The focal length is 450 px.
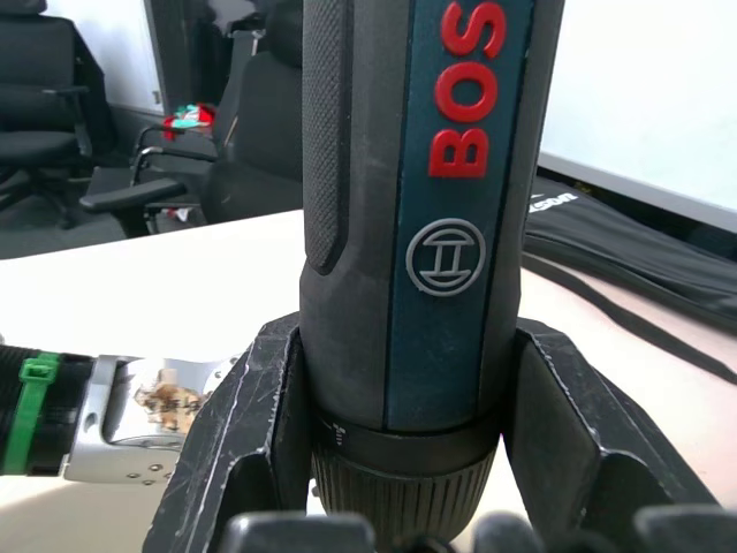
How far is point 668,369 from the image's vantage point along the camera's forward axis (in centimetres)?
38.6

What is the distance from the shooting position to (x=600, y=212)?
629mm

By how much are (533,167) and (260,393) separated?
51mm

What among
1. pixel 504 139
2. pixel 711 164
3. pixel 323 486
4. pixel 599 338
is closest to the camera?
pixel 504 139

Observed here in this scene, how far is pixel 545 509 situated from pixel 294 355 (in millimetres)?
46

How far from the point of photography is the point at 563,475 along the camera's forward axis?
0.064 m

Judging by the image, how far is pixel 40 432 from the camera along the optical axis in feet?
0.622

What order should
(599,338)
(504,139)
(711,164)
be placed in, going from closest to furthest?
(504,139)
(599,338)
(711,164)

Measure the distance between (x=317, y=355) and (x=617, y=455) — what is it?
44 mm

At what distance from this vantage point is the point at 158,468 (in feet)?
0.688

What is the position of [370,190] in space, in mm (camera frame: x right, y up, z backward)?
(0, 11, -62)

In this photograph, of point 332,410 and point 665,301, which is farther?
point 665,301

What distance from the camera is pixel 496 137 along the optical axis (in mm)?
61

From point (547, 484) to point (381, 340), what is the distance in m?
0.033

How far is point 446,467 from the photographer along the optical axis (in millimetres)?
77

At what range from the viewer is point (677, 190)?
27.73 inches

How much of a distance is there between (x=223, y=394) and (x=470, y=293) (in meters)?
0.039

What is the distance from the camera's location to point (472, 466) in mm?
80

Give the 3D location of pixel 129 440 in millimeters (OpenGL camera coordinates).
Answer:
(-106, -75, -199)

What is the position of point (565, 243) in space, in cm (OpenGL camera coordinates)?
(23.0, 3.3, -53.6)

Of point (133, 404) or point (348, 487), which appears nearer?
point (348, 487)
